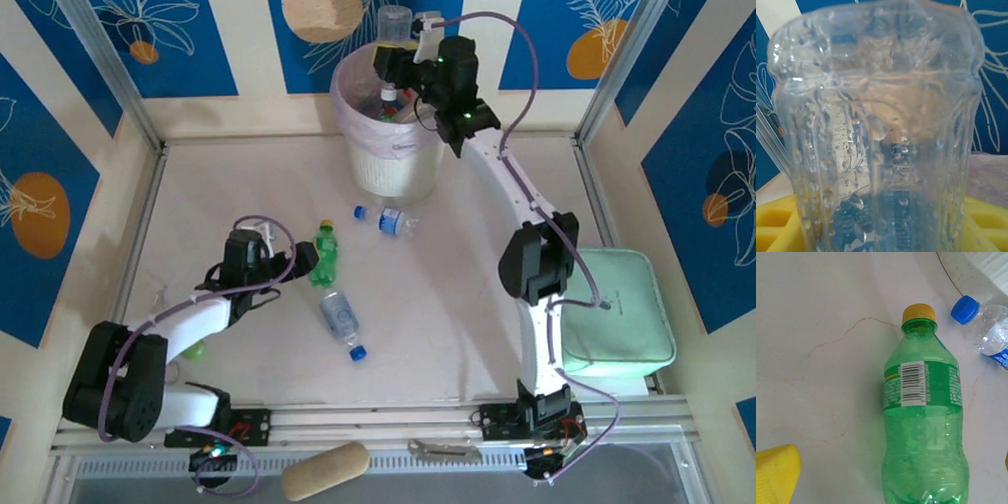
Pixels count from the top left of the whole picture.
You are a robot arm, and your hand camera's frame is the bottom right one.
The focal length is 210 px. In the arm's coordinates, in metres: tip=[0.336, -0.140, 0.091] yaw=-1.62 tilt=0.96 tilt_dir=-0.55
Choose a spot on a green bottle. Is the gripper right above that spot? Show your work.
Green bottle: pixel (922, 425)
Spot straight below the gripper: (845, 454)
Error right in the picture ≈ 0.026 m
Error up in the picture ≈ 0.017 m
Picture right, in the arm's axes = (cos(yaw), sin(yaw)) = (cos(-1.62), sin(-1.62)) = (-0.049, -0.999)
Picture up, in the arm's axes = (-sin(yaw), cos(yaw)) = (0.999, -0.049)
Move = error right · picture right + error up · picture up = 0.026 · (-0.049, -0.999) + 0.017 · (0.999, -0.049) = (0.016, -0.027) m
New position = tip + move = (0.336, -0.140) + (0.016, -0.027) = (0.352, -0.167) m
Distance to move = √(0.016² + (-0.027)²) = 0.031 m
Lined up (within 0.02 m)? 0.031 ≥ 0.02, so no
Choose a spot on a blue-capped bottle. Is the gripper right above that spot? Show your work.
Blue-capped bottle: pixel (1004, 338)
Spot straight below the gripper: (845, 454)
Error right in the picture ≈ 0.161 m
Error up in the picture ≈ 0.124 m
Picture right, in the arm's axes = (cos(yaw), sin(yaw)) = (cos(-1.62), sin(-1.62)) = (-0.049, -0.999)
Picture up, in the arm's axes = (-sin(yaw), cos(yaw)) = (0.999, -0.049)
Move = error right · picture right + error up · picture up = 0.161 · (-0.049, -0.999) + 0.124 · (0.999, -0.049) = (0.116, -0.167) m
New position = tip + move = (0.336, -0.140) + (0.116, -0.167) = (0.452, -0.307) m
Distance to move = √(0.116² + (-0.167)²) = 0.203 m
Lined up (within 0.02 m)? 0.203 ≥ 0.02, so no
